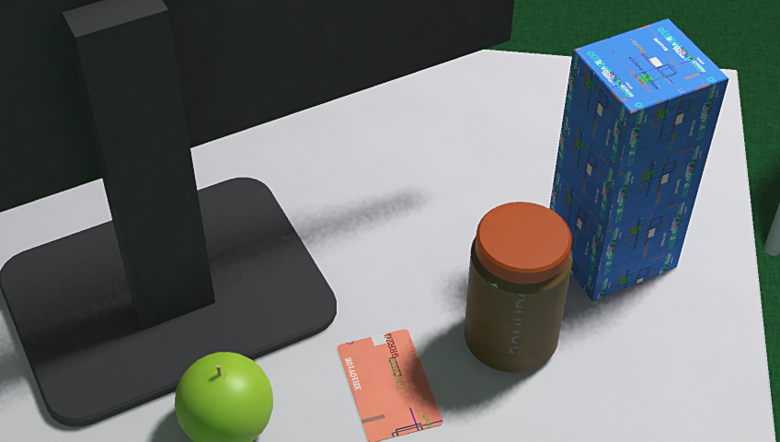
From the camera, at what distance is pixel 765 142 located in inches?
89.36

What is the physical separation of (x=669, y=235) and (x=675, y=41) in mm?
154

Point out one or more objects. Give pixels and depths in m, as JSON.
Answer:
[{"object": "box", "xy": [634, 153], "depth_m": 0.807}, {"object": "monitor", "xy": [138, 137], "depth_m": 0.757}]

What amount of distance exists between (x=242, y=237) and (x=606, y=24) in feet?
5.59

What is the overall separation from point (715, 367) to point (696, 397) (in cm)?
3.1

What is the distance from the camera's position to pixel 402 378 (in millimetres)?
868

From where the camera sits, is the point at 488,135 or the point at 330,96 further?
the point at 488,135

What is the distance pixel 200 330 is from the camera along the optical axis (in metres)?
0.89

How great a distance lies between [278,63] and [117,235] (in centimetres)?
16.3

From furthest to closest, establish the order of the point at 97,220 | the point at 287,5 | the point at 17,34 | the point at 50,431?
the point at 97,220 → the point at 50,431 → the point at 287,5 → the point at 17,34

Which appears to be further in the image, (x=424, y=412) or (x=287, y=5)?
(x=424, y=412)

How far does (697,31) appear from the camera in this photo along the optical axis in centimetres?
248.6

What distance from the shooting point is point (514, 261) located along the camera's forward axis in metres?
0.79

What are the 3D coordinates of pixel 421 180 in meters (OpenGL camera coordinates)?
(0.026, 0.034, -1.002)

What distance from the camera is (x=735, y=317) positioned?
0.91 meters

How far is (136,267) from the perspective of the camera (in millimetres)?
836

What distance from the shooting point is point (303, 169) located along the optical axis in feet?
3.31

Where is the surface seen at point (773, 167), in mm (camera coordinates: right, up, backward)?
(698, 98, -2226)
